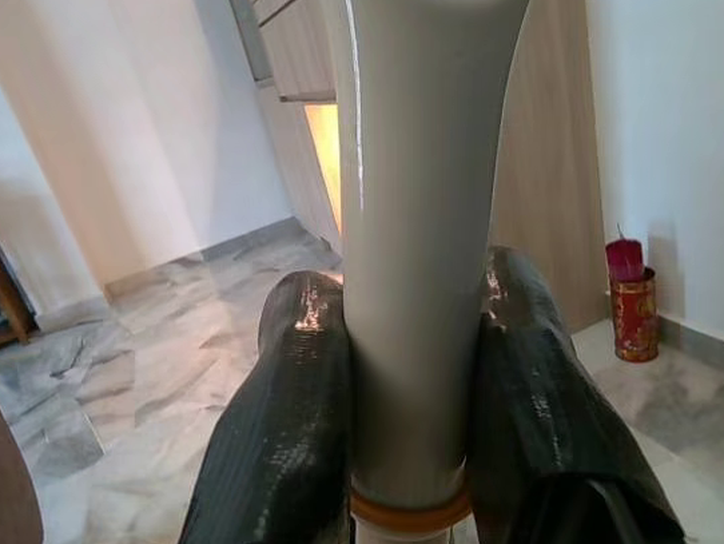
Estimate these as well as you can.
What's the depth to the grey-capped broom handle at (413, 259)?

0.071 metres

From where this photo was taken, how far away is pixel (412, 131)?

0.064 metres

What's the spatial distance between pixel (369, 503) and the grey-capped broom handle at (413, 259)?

0.040 metres

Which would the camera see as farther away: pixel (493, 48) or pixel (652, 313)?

pixel (652, 313)

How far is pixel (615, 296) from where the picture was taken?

1.285 metres

